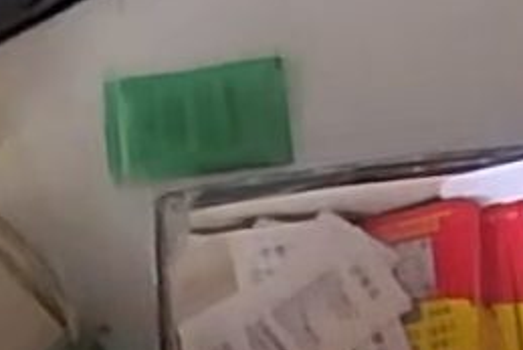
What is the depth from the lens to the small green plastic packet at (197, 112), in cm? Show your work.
Edge pixels: (104, 134), (290, 109)
Real size across the view ≈ 8.5 cm
Size in pixels = √((290 − 104)² + (134 − 109)²) = 188 px
Focal length ≈ 1310 px
Distance = focal length × real size / size in pixels = 1310 × 8.5 / 188 = 59.2 cm
